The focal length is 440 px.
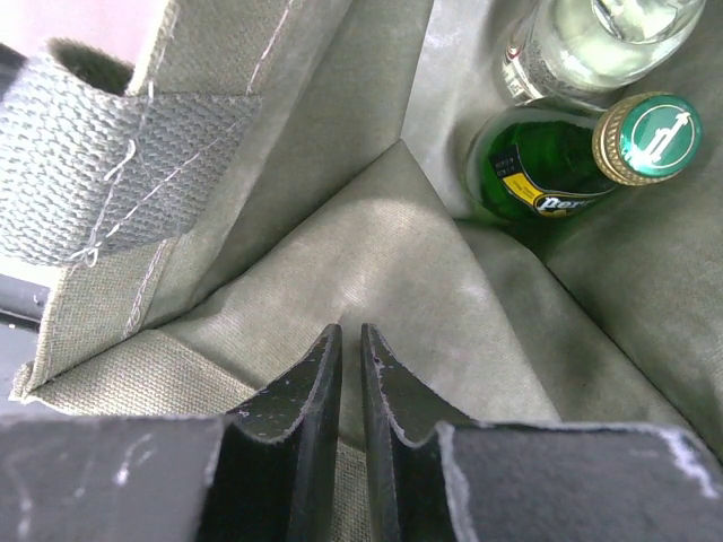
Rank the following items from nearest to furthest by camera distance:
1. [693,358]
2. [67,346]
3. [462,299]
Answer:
[67,346]
[693,358]
[462,299]

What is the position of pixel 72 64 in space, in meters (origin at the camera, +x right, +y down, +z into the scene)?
(-0.043, -0.031, 0.065)

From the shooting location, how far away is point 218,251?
123 mm

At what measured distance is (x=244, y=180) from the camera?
0.106 m

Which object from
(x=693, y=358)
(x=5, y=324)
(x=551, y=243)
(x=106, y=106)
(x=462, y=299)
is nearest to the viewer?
(x=106, y=106)

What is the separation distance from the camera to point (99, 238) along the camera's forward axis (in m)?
0.081

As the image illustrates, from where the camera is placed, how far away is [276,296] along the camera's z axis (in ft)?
0.480

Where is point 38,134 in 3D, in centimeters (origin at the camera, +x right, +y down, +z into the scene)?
(-4.8, -2.1, 6.5)

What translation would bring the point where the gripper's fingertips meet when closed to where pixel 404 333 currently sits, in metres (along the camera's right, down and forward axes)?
(0.019, 0.001, 0.008)

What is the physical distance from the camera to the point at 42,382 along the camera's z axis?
105 millimetres

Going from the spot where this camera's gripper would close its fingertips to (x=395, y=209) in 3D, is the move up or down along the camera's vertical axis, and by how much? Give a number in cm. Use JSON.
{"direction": "up", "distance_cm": 4.6}

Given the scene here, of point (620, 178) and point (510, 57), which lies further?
point (510, 57)

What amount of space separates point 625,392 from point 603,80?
0.152 metres

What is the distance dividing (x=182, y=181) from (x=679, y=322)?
0.469 ft

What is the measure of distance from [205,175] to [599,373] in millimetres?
144

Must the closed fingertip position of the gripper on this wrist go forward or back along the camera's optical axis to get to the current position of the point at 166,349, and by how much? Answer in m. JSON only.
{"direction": "back", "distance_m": 0.029}

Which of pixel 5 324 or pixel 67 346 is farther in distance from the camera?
pixel 5 324

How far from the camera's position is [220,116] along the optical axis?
0.080 metres

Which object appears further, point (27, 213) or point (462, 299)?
point (462, 299)

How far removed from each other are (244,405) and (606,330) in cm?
13.9

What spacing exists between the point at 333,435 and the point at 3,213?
0.085 meters

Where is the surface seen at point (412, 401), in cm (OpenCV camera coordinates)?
(1.0, 2.4, 8.5)

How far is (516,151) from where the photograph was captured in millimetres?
203

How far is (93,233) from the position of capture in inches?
3.10

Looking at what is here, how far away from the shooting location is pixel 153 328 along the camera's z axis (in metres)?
0.122

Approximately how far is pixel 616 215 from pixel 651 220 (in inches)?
0.84

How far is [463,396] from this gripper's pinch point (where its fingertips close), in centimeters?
4.4
